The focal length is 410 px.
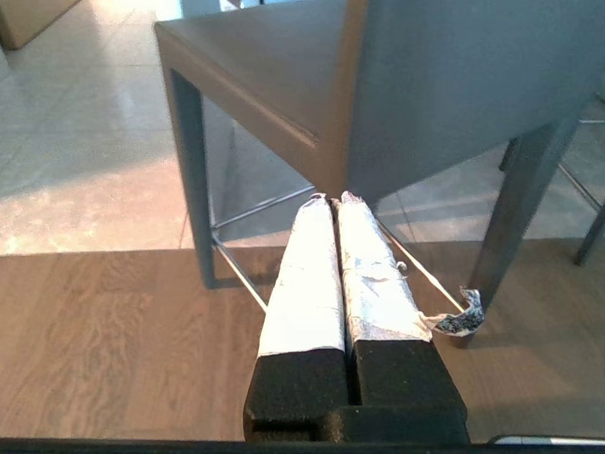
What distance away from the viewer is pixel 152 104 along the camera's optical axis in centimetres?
158.1

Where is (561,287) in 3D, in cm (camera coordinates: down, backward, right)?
(14.3, -97.8, 61.4)

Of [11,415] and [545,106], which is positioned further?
[11,415]

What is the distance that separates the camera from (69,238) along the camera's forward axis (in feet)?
3.428

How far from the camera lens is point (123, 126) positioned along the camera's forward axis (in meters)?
1.459

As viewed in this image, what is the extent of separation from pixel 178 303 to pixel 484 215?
2.785ft

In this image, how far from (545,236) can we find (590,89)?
2.436 ft

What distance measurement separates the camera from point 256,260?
1.007 metres

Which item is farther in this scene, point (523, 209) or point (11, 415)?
point (11, 415)

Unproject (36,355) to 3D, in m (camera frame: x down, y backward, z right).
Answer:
(0.258, -0.806, -0.532)

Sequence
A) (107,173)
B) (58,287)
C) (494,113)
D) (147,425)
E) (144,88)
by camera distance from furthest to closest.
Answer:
(144,88) → (107,173) → (58,287) → (147,425) → (494,113)

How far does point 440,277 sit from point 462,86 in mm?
760

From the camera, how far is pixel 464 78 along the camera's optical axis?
1.026 ft

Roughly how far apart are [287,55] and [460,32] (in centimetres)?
22.7

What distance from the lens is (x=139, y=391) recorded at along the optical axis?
0.758m

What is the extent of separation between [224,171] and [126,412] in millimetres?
721

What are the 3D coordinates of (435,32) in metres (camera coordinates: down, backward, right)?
(-0.124, -0.265, 0.085)

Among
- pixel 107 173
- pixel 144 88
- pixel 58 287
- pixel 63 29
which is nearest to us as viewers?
pixel 58 287

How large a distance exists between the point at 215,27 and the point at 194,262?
0.591 m

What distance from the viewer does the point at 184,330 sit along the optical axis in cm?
85.5

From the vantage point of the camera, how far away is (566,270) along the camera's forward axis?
1019 millimetres

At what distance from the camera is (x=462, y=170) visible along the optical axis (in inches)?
51.97
